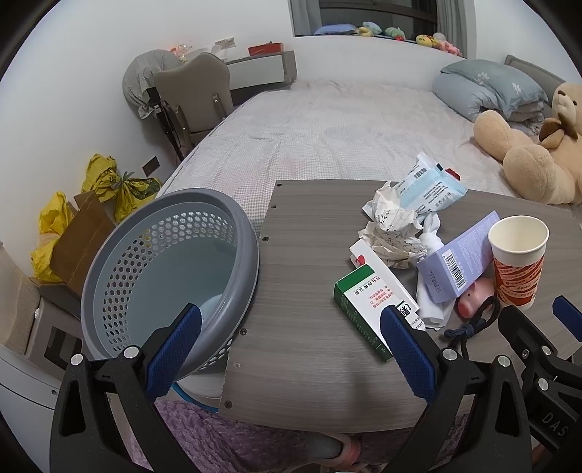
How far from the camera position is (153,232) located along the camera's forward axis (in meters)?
0.32

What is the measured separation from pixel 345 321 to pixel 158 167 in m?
1.76

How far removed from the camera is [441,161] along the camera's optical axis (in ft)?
1.68

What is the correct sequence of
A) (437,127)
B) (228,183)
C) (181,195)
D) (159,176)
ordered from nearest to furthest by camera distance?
1. (181,195)
2. (228,183)
3. (437,127)
4. (159,176)

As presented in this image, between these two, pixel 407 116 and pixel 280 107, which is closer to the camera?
pixel 407 116

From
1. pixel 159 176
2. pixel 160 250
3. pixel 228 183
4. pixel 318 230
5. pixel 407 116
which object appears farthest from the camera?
pixel 159 176

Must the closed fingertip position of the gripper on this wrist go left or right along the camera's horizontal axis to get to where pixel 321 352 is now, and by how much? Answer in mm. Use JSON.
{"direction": "right", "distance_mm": 26}

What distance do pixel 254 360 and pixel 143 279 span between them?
277mm

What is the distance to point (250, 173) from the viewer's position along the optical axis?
0.54 metres

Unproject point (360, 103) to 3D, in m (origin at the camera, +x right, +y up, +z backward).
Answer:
(0.332, 0.671, -0.879)

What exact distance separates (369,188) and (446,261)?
176 mm

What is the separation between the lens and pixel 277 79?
1082 millimetres

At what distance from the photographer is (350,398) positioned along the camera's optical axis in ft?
0.47

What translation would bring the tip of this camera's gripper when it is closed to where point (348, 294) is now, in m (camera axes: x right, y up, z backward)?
(0.046, -0.006, -0.043)

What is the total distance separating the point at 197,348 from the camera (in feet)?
0.51

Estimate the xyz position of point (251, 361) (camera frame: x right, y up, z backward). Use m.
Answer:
(-0.035, -0.103, -0.174)

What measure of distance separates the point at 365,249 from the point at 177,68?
1261 mm

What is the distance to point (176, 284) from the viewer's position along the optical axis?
0.39 m

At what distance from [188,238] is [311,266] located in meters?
0.24

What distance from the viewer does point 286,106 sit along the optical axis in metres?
0.90

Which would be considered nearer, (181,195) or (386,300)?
(386,300)

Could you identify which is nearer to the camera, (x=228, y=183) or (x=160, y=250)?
(x=160, y=250)

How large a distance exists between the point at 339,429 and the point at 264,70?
1505mm

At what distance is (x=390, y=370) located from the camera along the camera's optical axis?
152 millimetres

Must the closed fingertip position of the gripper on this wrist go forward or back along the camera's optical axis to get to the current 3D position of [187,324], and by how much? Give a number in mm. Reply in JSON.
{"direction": "back", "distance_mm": 39}

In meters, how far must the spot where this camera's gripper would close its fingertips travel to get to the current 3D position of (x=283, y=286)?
0.09

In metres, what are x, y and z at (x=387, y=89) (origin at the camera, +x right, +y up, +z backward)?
(0.640, 1.030, -1.125)
